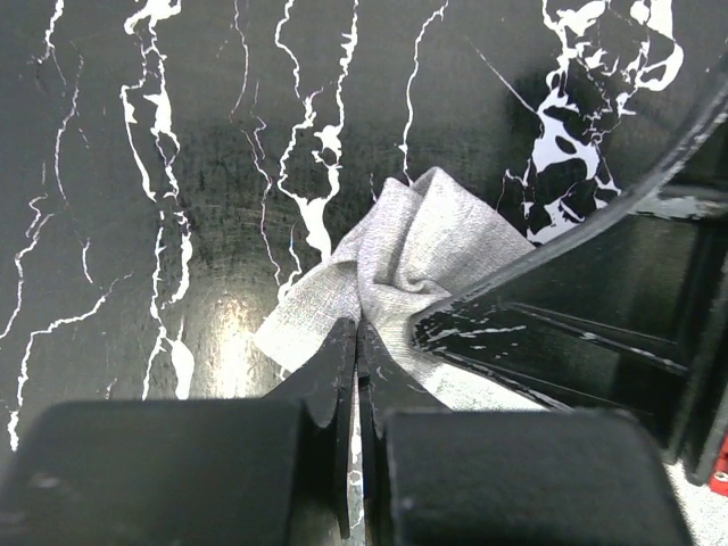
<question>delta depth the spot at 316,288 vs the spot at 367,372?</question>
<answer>about 0.056 m</answer>
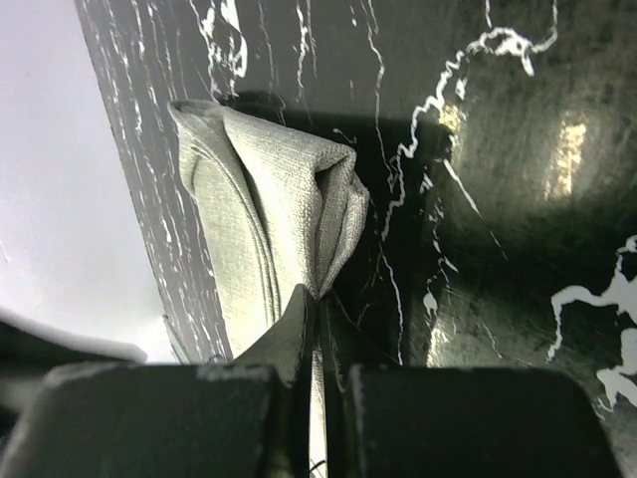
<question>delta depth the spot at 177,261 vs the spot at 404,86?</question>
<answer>about 0.391 m</answer>
